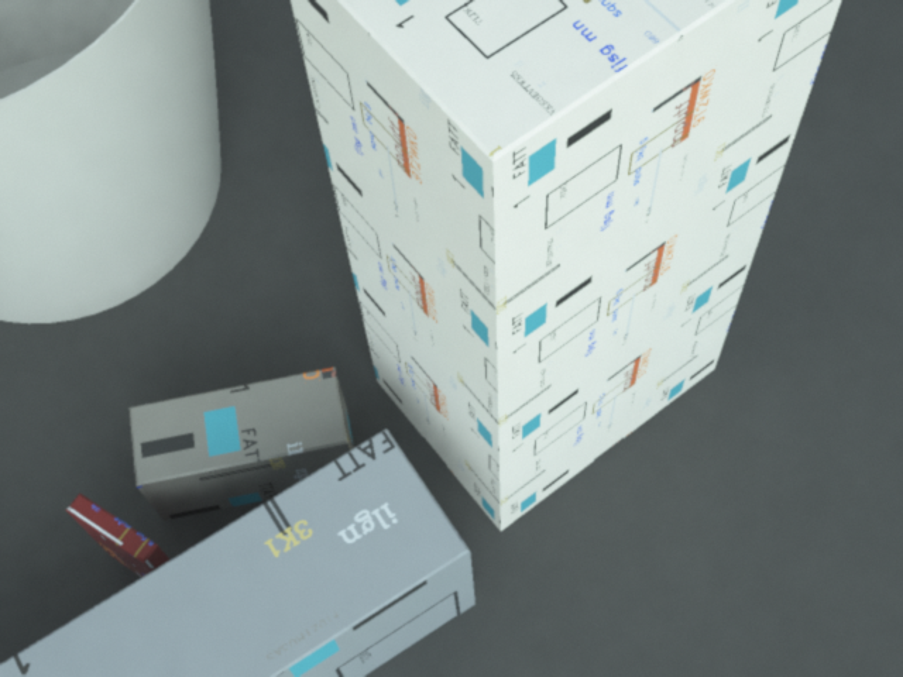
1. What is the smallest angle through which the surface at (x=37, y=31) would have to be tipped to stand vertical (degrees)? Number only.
10
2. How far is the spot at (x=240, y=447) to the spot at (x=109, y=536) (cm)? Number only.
5
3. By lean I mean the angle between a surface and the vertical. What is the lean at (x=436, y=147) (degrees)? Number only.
0
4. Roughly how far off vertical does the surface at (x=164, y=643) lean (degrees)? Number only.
90
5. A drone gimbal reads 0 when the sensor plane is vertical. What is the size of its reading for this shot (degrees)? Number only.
63
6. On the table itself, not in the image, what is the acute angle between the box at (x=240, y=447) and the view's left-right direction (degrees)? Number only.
11
